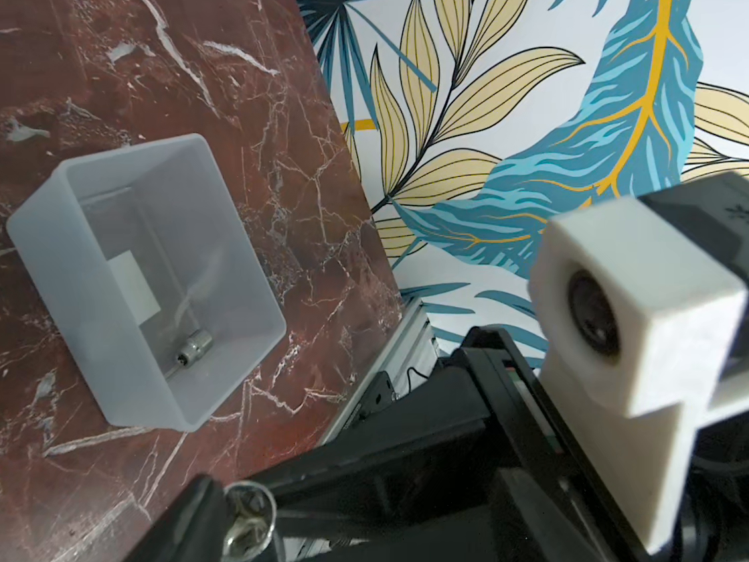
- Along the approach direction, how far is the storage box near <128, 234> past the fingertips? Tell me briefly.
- The axial distance from the jaws to the storage box near <128, 234> is 0.221 meters.
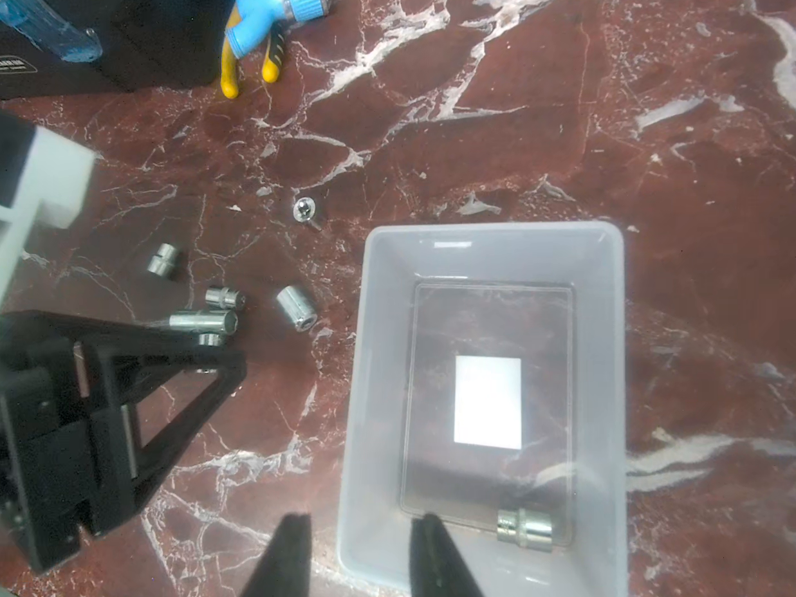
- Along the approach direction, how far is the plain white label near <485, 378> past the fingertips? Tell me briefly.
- The axial distance from the jaws to the plain white label near <485, 378> is 0.138 meters.
